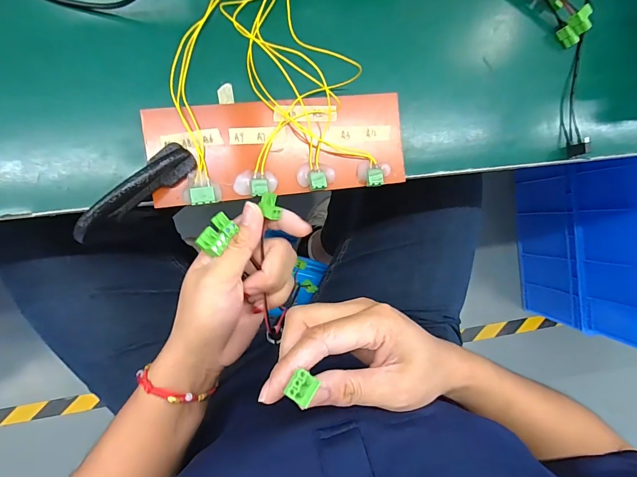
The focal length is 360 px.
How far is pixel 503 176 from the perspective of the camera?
1118mm

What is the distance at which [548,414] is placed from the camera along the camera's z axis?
0.31 metres

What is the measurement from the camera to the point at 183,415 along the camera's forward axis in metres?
0.28

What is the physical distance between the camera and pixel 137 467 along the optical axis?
0.891ft

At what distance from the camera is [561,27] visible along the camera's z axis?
31.8 centimetres

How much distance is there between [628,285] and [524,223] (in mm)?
348

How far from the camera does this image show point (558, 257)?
0.98 m

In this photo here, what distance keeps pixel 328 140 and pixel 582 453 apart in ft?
1.08

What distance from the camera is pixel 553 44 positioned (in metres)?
0.33

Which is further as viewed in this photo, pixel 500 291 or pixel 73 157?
pixel 500 291

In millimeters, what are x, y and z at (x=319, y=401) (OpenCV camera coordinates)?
(0, 96, 212)

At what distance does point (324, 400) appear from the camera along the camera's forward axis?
0.21 m

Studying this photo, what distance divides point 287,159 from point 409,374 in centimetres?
17.8

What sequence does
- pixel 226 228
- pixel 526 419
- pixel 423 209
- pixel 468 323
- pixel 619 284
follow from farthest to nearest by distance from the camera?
pixel 468 323
pixel 619 284
pixel 423 209
pixel 526 419
pixel 226 228

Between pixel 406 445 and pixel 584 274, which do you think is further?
pixel 584 274

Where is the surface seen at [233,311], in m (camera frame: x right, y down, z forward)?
(-0.062, 0.053, 0.263)

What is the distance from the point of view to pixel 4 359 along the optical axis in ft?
3.14

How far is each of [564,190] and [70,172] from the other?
1.07m

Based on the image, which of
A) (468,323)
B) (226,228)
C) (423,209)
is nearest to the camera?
(226,228)

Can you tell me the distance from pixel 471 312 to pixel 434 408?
1.00m

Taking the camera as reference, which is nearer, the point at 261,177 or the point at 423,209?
the point at 261,177

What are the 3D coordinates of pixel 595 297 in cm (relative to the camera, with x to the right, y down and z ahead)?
(68.7, 14.5, 89.3)

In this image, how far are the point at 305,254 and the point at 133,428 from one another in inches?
20.68
